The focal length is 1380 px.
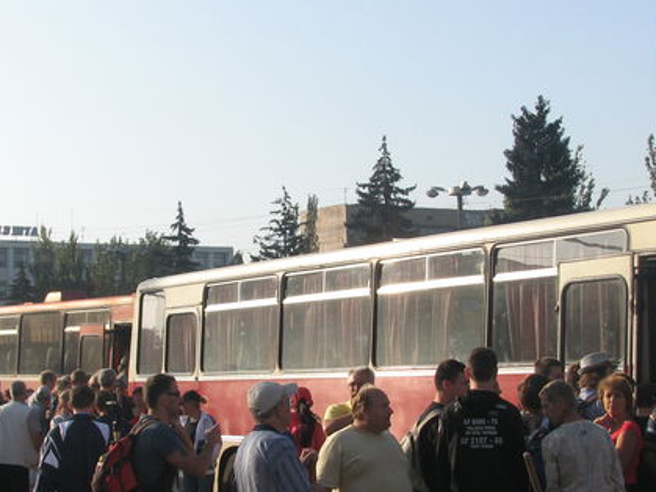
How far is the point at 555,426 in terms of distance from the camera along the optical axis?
9217 millimetres

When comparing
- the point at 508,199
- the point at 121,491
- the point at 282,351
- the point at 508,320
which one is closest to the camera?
the point at 121,491

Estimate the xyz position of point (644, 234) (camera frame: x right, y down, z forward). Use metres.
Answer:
(2.79, -0.10, 12.28)

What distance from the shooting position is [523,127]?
65.6m

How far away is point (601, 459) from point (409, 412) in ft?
21.6

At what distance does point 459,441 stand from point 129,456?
2068 mm

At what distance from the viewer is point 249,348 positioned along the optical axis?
18.5 m

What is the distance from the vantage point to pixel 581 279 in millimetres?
12926

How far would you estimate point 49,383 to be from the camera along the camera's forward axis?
1773 centimetres

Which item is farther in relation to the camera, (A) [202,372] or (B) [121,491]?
(A) [202,372]

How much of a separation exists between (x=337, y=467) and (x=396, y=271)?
7.57 meters

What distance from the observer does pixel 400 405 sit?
15.2 metres

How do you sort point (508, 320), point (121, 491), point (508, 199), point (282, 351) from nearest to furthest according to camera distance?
point (121, 491), point (508, 320), point (282, 351), point (508, 199)

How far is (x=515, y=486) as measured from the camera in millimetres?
8579

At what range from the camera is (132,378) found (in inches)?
852

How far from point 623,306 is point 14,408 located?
24.9 feet

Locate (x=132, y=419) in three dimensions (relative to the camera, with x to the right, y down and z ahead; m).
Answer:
(-2.31, 2.04, 16.16)

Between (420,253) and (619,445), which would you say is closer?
(619,445)

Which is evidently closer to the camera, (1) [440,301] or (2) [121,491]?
(2) [121,491]

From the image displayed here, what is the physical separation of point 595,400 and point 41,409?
8116mm

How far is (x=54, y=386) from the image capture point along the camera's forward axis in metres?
17.8

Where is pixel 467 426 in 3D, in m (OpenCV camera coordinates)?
(0.88, 1.14, 8.66)

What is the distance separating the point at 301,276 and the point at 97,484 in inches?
356
